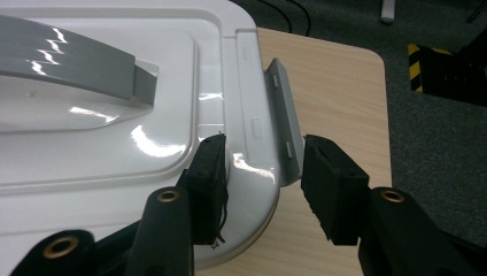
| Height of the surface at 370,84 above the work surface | 0.0 cm |
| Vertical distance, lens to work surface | 23.5 cm |
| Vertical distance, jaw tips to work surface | 13.5 cm |
